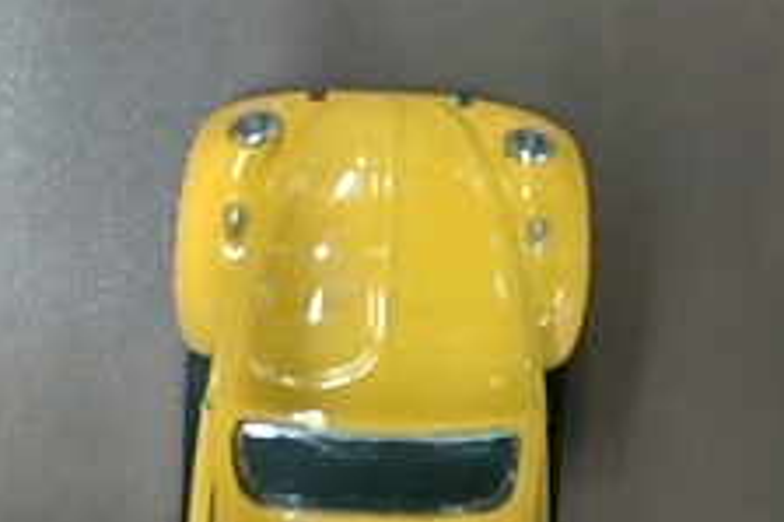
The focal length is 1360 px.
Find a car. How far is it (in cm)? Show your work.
Pixel: (383, 243)
Edge pixels: (185, 514), (549, 521)
Size in the image = √((549 - 185)² + (521 - 514)²) = 364 px
Physical size ≈ 3.7 cm
Depth = focal length · physical size / size in the image = 1360 · 3.7 / 364 = 13.8 cm
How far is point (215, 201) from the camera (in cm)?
14.3
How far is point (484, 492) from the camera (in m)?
0.136
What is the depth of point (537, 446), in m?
0.141
